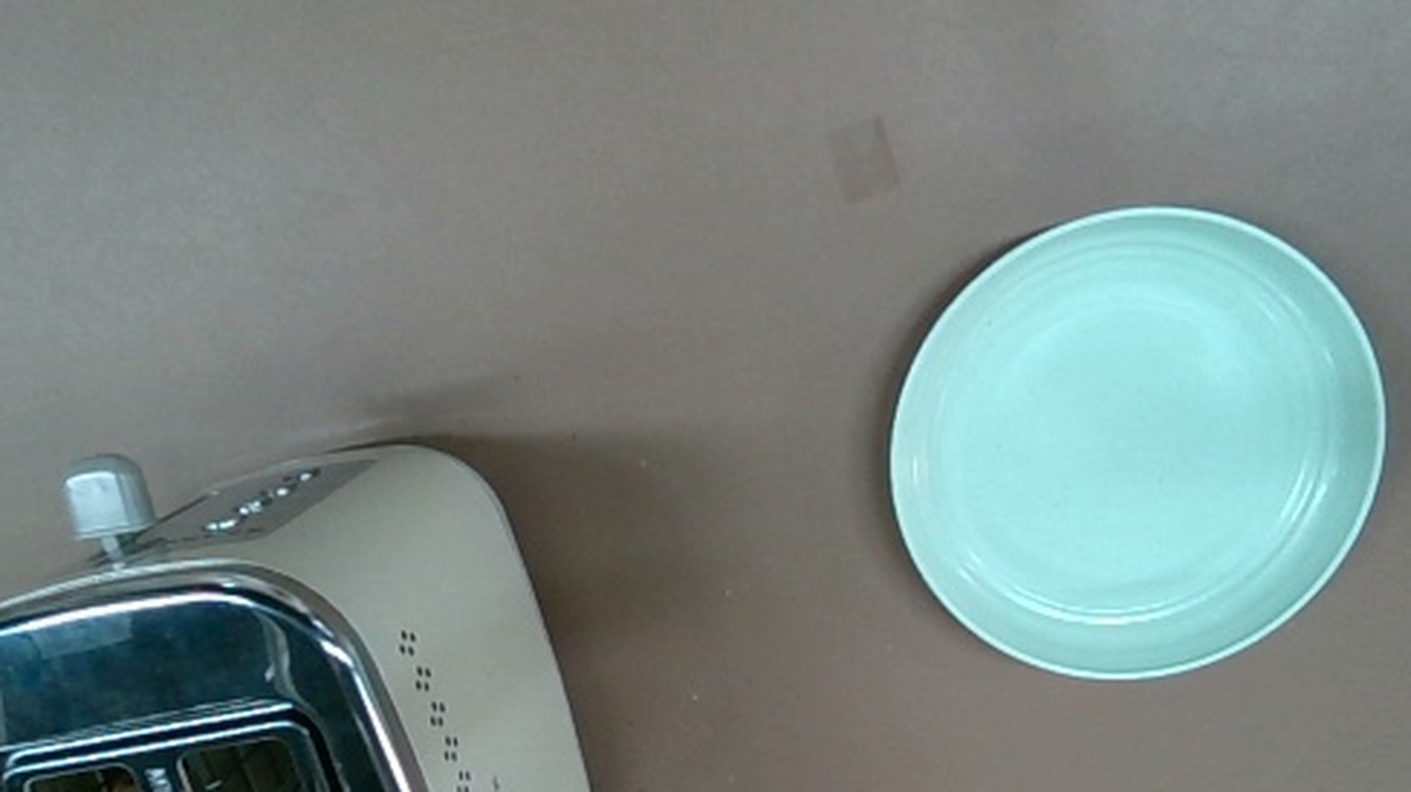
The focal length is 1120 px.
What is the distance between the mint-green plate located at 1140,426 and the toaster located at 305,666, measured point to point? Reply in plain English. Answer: In the real scene, the mint-green plate located at 1140,426 and the toaster located at 305,666 are separated by 34.0 centimeters, point to point.
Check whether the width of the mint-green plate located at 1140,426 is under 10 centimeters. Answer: No
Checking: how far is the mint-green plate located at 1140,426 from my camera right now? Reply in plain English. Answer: The mint-green plate located at 1140,426 has a depth from the camera of 47.2 centimeters.
